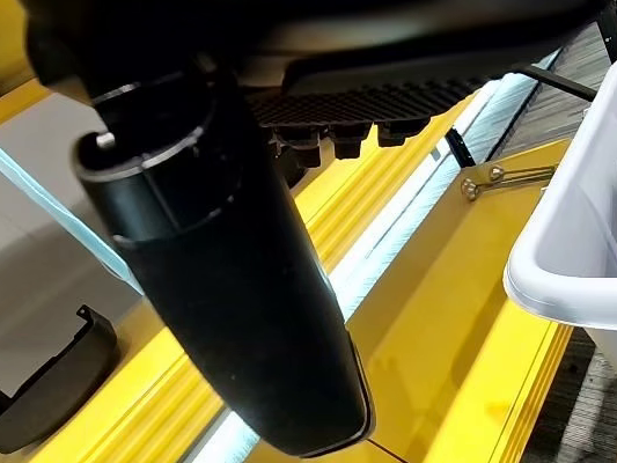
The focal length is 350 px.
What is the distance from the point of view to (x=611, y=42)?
718 millimetres

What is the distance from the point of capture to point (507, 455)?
1.338 feet

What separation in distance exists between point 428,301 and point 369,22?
2.480 ft

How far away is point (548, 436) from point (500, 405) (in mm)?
229

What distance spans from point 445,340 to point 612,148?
397mm

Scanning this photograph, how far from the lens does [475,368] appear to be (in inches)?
21.24

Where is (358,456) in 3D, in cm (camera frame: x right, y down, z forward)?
(8.2, 37.4, 55.6)

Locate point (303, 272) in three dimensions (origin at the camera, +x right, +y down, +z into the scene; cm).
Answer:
(-0.1, 0.8, 6.6)

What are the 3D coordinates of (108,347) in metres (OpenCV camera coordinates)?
(-0.204, 0.119, 0.354)

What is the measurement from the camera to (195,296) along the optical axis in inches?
2.30

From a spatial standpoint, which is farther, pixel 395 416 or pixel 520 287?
pixel 395 416

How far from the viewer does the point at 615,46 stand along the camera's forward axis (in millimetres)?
718

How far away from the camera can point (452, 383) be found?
1.822 ft

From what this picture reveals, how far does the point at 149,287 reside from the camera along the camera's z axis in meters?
0.059

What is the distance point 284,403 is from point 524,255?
0.290 metres

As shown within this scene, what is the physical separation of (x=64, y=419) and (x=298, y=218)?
378 mm

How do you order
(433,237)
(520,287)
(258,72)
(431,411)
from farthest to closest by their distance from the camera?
(433,237)
(431,411)
(520,287)
(258,72)

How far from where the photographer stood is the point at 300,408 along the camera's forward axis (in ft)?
0.230

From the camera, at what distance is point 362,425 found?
0.081 metres

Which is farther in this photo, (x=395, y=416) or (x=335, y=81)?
(x=395, y=416)

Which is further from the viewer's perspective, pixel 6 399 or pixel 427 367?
pixel 427 367

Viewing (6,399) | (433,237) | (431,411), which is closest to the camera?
(6,399)

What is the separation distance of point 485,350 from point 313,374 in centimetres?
58.7
